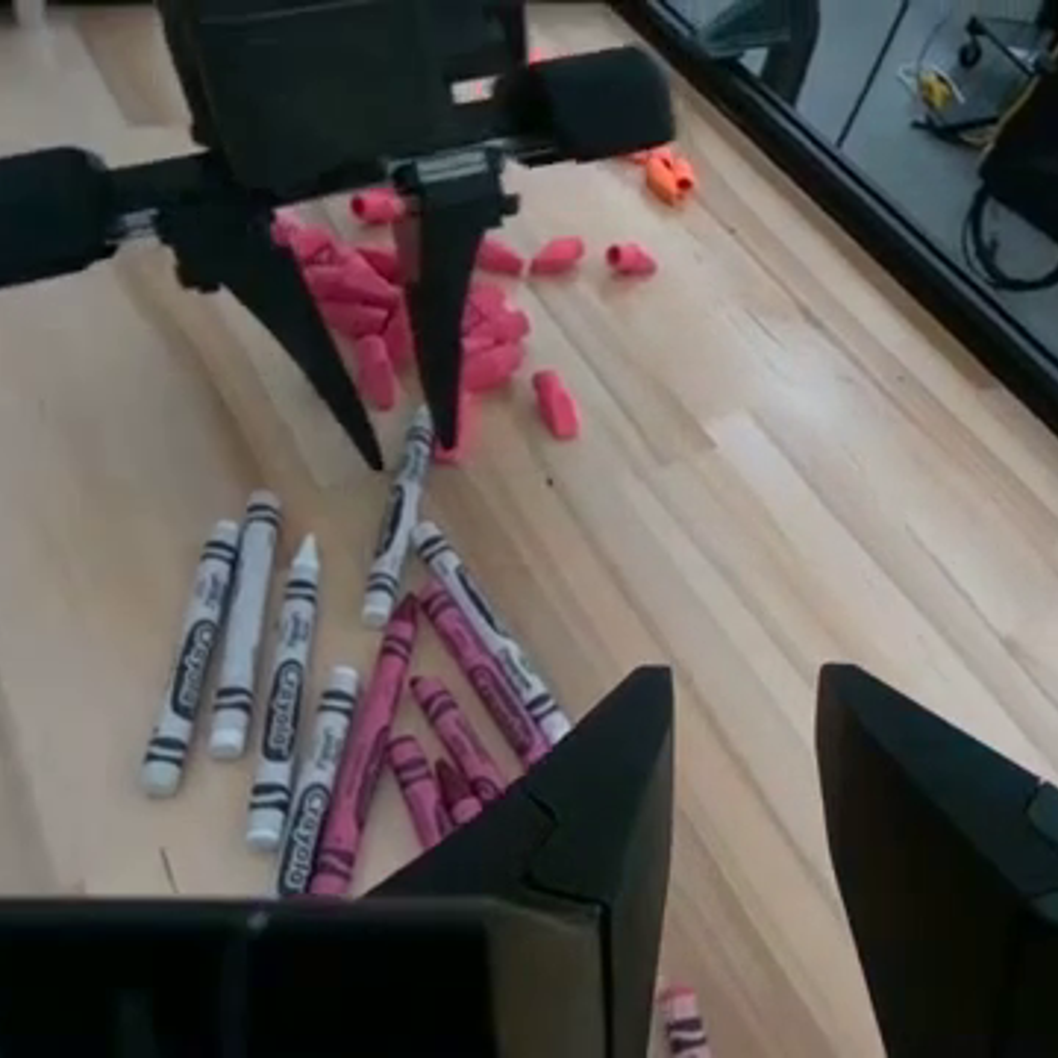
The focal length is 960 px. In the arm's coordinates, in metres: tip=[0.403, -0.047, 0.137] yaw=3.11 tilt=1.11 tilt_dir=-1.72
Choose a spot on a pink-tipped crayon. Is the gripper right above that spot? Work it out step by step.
Pink-tipped crayon: pixel (333, 868)
Spot straight below the gripper: (562, 1039)
Gap right in the image ~ -0.056 m
Gap up in the image ~ 0.030 m
Image right, in the arm's axes = (cos(yaw), sin(yaw)) = (cos(3.11), sin(3.11)) = (-1.000, 0.032)
Image up, in the arm's axes = (-sin(yaw), cos(yaw)) = (-0.032, -1.000)
Move = gap right * image right + gap up * image up = -0.056 * (-1.000, 0.032) + 0.030 * (-0.032, -1.000) = (0.055, -0.032) m
New position = tip + move = (0.403, -0.047) + (0.055, -0.032) = (0.458, -0.079) m
Length of the move = sqrt(0.055**2 + (-0.032)**2) = 0.064 m
Lined up (within 0.02 m)? 0.064 >= 0.02, so no
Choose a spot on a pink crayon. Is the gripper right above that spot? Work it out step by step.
Pink crayon: pixel (439, 603)
Spot straight below the gripper: (562, 1039)
Gap right in the image ~ -0.044 m
Gap up in the image ~ 0.109 m
Image right, in the arm's axes = (cos(yaw), sin(yaw)) = (cos(3.11), sin(3.11)) = (-1.000, 0.032)
Image up, in the arm's axes = (-sin(yaw), cos(yaw)) = (-0.032, -1.000)
Move = gap right * image right + gap up * image up = -0.044 * (-1.000, 0.032) + 0.109 * (-0.032, -1.000) = (0.041, -0.110) m
New position = tip + move = (0.403, -0.047) + (0.041, -0.110) = (0.444, -0.157) m
Length of the move = sqrt(0.041**2 + (-0.110)**2) = 0.117 m
Lined up (within 0.02 m)? 0.117 >= 0.02, so no
